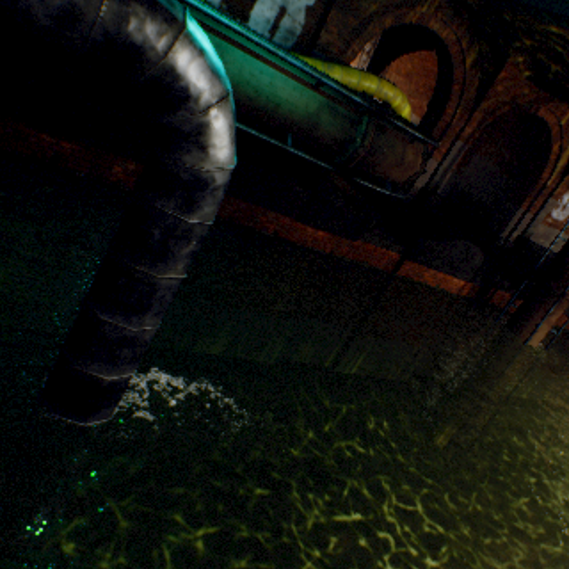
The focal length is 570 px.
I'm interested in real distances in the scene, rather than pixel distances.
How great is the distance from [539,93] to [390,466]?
399 inches

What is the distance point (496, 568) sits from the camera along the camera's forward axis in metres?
12.7

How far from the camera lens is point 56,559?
28.0ft

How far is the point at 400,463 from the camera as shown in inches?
555

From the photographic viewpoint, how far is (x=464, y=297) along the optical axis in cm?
1518

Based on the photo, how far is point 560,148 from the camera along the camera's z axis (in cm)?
1653

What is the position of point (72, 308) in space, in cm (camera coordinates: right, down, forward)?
(-368, 42, 1077)

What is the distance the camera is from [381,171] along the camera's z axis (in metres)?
9.32

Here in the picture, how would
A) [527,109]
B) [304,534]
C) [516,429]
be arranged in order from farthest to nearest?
[516,429]
[527,109]
[304,534]

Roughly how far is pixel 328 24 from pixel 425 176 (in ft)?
17.0

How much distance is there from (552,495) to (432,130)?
1186cm

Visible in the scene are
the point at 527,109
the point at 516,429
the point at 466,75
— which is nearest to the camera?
the point at 466,75

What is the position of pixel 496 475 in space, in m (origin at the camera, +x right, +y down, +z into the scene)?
(6.31, 5.61, 16.07)

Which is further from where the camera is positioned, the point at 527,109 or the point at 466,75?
the point at 527,109

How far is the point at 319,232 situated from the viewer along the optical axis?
470 inches

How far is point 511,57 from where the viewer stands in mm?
12494

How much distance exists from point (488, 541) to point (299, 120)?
11.2 metres

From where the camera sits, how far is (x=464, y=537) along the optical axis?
12.9m

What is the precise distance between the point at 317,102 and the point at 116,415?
21.7ft

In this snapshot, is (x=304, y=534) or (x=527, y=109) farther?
(x=527, y=109)

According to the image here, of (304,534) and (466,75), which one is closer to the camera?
(304,534)

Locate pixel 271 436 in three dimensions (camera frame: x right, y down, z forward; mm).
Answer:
(-194, 3275, 12481)

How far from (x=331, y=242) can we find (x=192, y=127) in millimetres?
8503
